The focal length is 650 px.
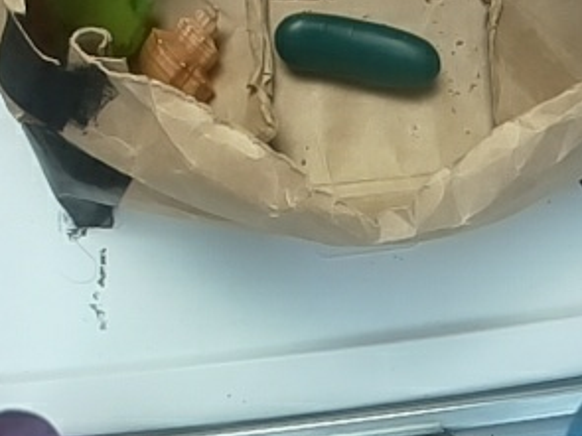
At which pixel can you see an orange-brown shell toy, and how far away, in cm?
[182, 52], 27.9 cm

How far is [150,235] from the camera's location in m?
0.300

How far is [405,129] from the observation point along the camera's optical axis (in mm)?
301

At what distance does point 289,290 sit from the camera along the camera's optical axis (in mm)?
295

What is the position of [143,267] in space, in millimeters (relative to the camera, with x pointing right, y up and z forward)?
(-68, -23, 299)

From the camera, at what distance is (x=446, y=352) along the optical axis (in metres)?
0.290

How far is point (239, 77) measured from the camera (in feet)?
0.976

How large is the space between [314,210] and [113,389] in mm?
165

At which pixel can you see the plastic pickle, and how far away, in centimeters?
(358,52), 28.5 centimeters

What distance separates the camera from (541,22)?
0.302 metres

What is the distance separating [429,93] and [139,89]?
16.2 cm

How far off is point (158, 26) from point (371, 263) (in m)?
0.149

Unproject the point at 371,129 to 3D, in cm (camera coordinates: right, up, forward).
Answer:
(3.7, 4.1, 30.1)

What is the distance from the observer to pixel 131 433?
294 millimetres

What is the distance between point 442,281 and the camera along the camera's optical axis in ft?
0.963

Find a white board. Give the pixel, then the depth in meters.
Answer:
[393, 300], 0.293 meters

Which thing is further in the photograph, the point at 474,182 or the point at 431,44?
the point at 431,44

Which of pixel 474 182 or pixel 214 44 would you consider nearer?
pixel 474 182

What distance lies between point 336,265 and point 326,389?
2.20 inches

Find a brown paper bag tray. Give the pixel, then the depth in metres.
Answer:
(354, 184), 0.298 metres

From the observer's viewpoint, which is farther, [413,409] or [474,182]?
[413,409]
